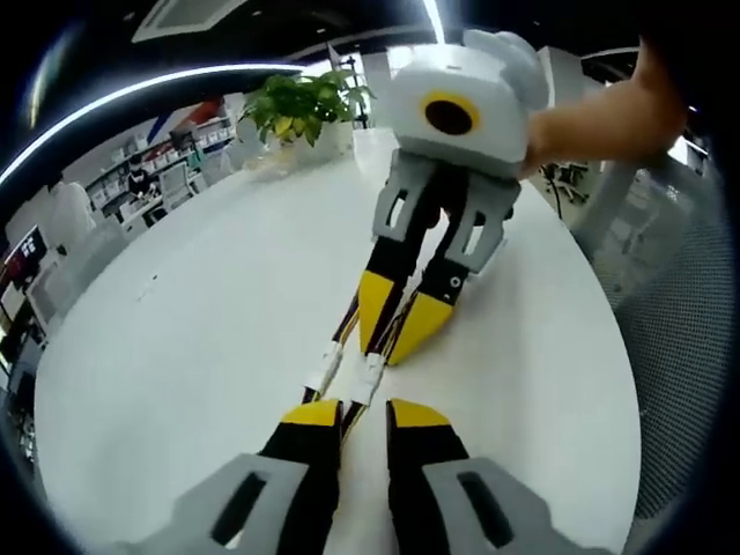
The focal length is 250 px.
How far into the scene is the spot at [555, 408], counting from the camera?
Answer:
3.9 in
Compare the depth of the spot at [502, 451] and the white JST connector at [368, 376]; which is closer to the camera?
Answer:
the spot at [502, 451]
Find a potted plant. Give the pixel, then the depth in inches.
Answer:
[295, 104], 19.6 in
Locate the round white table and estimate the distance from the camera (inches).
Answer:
[174, 324], 7.9 in
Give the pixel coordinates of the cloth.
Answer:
The camera can't see the cloth from here.
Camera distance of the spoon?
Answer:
I don't see the spoon anywhere in the frame.
